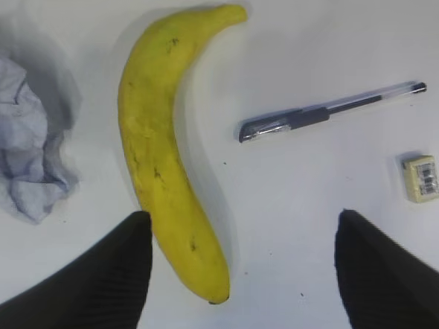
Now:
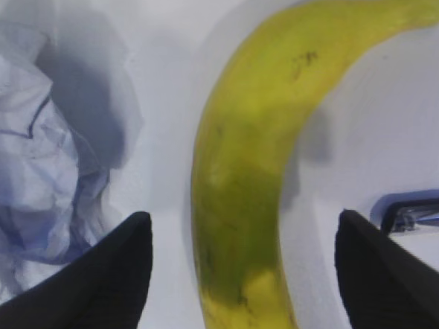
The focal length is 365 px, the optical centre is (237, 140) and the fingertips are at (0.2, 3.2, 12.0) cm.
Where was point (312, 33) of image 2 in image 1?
[174, 29]
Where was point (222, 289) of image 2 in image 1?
[145, 172]
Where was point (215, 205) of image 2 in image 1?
[134, 126]
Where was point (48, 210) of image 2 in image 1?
[29, 150]
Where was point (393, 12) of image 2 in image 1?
[217, 16]
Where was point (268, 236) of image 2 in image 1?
[168, 139]
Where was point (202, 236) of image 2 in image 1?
[129, 147]
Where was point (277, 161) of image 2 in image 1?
[167, 99]
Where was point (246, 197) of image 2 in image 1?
[152, 119]
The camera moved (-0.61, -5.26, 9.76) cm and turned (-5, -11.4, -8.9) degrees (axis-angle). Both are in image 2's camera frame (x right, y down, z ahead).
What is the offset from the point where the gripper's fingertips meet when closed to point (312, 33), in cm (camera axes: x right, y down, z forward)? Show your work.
Match in image 1: (174, 29)
Lens distortion: small
Corrected for the turn = (174, 29) rotated by (5, 11.4, 8.9) degrees = (267, -9)
Disparity in x = 267 - 312 = -45 px
Pixels from centre = 267 - 237 = 30 px
Depth = (focal length * move right - pixels from centre * move ahead) / disparity = (365 * (-0.61) - 30 * 9.76) / (-45) = (-222.65 - 292.8) / (-45) = -515.45 / (-45) = 11.5 cm
Right of the camera = (x - centre x) * depth / focal length = (312 - 237) * 11.5 / 365 = 2.4 cm
Down from the camera = (y - centre y) * depth / focal length = (33 - 140) * 11.5 / 365 = -3.4 cm
Offset = (right, down, depth) - fingertips = (2.4, -3.4, 11.5) - (0.2, 3.2, 12.0) = (2.2, -6.6, -0.5) cm
Would closing now pinch that exact spot? no
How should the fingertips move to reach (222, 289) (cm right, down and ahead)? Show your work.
Match in image 1: (145, 172)
Lens distortion: small
Corrected for the turn = (145, 172) rotated by (5, 11.4, 8.9) degrees = (218, 131)
Disparity in y = 131 - 289 = -158 px
Pixels from centre = 131 - 140 = -9 px
Depth = (focal length * move down - pixels from centre * move ahead) / disparity = (365 * (-5.26) - (-9) * 9.76) / (-158) = (-1919.9 - (-87.84)) / (-158) = -1832.06 / (-158) = 11.6 cm
Right of the camera = (x - centre x) * depth / focal length = (222 - 237) * 11.6 / 365 = -0.5 cm
Down from the camera = (y - centre y) * depth / focal length = (289 - 140) * 11.6 / 365 = 4.7 cm
Offset = (right, down, depth) - fingertips = (-0.5, 4.7, 11.6) - (0.2, 3.2, 12.0) = (-0.7, 1.5, -0.4) cm
Would closing now pinch that exact spot? maybe
